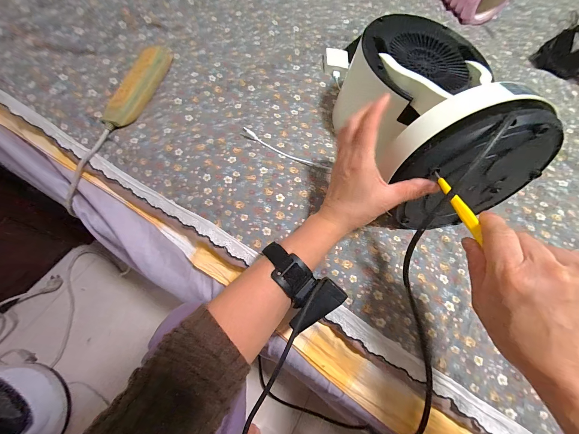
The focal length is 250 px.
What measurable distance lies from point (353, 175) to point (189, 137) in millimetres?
276

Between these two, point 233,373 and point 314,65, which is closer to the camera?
point 233,373

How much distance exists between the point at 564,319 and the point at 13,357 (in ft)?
4.04

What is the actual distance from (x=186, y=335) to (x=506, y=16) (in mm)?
1020

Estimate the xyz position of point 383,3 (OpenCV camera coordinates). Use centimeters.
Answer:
(22.9, -51.9, 61.7)

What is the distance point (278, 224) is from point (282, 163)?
0.10m

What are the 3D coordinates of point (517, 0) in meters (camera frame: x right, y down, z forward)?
(0.624, -0.594, 0.693)

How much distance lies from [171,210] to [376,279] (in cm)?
31.0

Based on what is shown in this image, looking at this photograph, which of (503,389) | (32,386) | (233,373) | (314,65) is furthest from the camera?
(32,386)

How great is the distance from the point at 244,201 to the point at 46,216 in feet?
2.46

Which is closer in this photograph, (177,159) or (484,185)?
(484,185)

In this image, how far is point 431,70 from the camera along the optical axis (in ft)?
1.19

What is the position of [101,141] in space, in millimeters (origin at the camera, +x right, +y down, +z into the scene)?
(-309, -125, 416)

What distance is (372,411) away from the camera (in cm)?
34.3

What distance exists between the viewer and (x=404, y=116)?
338 mm

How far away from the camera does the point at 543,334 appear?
0.17 meters

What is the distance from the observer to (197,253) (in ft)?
1.29

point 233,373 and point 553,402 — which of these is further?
point 233,373

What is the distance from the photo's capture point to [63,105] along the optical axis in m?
0.41

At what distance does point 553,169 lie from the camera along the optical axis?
438 mm

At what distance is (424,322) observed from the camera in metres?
0.31

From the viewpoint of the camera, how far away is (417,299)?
1.077ft

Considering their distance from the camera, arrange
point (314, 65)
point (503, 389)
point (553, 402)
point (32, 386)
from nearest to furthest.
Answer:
point (553, 402), point (503, 389), point (314, 65), point (32, 386)
